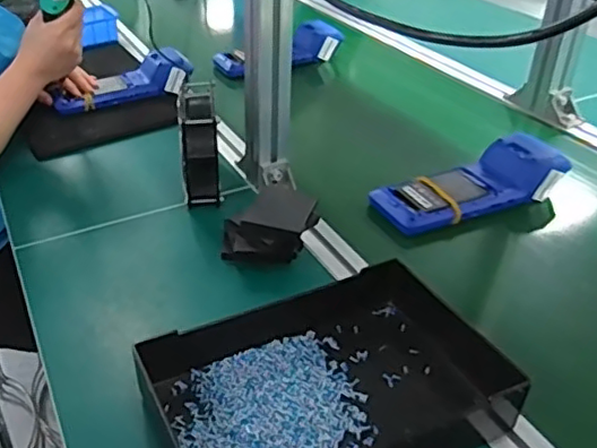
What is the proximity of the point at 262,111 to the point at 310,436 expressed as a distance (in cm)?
38.0

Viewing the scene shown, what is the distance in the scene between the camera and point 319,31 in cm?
114.2

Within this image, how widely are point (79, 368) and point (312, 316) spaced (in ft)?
0.71

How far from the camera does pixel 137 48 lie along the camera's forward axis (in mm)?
1236

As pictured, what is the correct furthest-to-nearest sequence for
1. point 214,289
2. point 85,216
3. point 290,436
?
point 85,216, point 214,289, point 290,436

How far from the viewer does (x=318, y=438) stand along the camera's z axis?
19.70 inches

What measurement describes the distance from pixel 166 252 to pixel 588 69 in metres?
0.91

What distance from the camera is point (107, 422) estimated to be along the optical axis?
50.8 centimetres

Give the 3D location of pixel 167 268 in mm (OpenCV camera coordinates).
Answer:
(-140, 48, 676)

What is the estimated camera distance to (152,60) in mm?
988

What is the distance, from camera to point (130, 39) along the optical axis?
1.22m

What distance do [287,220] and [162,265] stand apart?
0.475 feet

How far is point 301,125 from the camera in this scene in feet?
6.20

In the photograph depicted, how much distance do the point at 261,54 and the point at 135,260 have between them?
267 mm

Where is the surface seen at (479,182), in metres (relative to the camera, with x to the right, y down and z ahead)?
(0.210, -0.050, 0.807)

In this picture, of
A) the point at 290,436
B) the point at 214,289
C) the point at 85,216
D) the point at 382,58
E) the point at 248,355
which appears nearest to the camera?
the point at 290,436

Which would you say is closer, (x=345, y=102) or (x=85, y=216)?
(x=85, y=216)

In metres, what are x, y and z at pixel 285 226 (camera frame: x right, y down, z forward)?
(-0.014, 0.002, 0.651)

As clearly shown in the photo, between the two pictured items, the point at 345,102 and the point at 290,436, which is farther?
the point at 345,102

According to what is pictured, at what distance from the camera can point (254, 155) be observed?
2.535ft

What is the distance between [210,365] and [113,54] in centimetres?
84.9

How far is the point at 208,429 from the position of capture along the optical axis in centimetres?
50.0

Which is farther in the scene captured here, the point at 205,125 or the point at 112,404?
the point at 205,125
